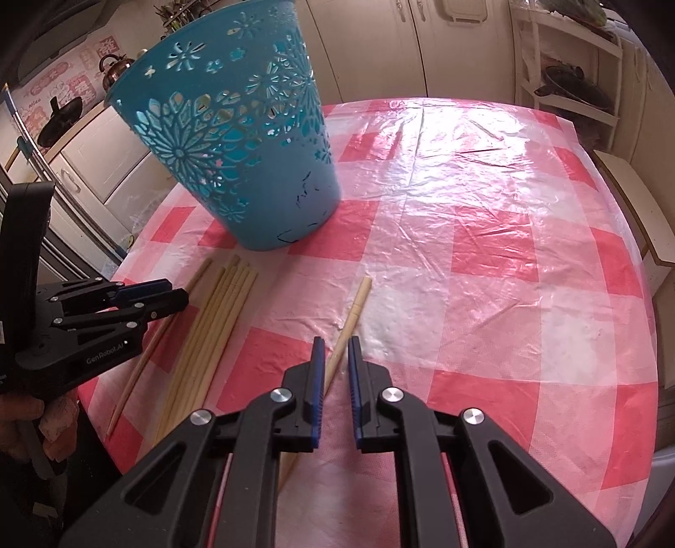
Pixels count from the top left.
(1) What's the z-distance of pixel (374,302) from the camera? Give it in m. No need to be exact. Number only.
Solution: 0.14
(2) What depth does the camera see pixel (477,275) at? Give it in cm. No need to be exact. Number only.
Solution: 13
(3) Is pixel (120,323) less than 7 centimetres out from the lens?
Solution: no
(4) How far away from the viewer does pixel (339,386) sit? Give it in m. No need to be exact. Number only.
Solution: 0.12
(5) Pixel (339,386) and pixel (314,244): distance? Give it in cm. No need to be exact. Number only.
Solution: 10
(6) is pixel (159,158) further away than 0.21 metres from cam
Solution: no
